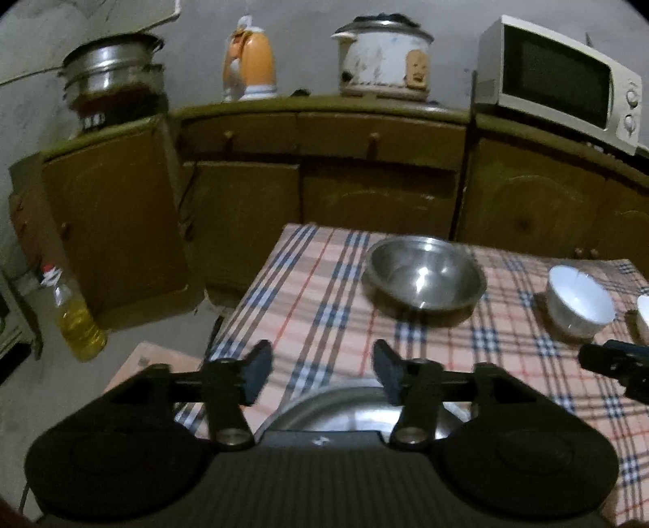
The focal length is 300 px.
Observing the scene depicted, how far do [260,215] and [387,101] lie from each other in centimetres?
42.5

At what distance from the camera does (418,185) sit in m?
0.629

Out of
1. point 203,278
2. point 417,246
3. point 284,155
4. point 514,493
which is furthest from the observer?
point 203,278

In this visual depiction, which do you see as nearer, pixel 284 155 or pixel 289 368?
pixel 289 368

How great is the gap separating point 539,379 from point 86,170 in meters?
1.051

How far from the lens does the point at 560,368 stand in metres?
0.285

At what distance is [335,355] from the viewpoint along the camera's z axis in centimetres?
32.2

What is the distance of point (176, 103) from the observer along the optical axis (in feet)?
3.666

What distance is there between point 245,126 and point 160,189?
0.323 m

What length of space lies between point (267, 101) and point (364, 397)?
0.646m

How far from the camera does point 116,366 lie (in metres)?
0.782

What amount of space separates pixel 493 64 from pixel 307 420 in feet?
2.721

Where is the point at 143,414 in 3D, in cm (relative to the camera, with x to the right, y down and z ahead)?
(-4.5, 3.4, 6.0)

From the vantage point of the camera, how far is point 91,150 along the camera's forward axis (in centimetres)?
58.7

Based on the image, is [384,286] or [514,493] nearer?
[514,493]

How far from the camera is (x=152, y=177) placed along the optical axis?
0.727 m

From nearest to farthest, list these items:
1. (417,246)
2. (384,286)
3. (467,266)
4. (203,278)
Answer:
(384,286), (467,266), (417,246), (203,278)

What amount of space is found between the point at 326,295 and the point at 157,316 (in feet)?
2.669

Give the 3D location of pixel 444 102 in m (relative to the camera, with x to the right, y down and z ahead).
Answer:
(0.426, -0.612, 0.872)

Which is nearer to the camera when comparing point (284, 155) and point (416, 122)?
point (416, 122)

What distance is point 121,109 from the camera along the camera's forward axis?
62.9 cm

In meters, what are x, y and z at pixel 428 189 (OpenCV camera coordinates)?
(0.235, -0.198, 0.628)

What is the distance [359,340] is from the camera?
0.341m
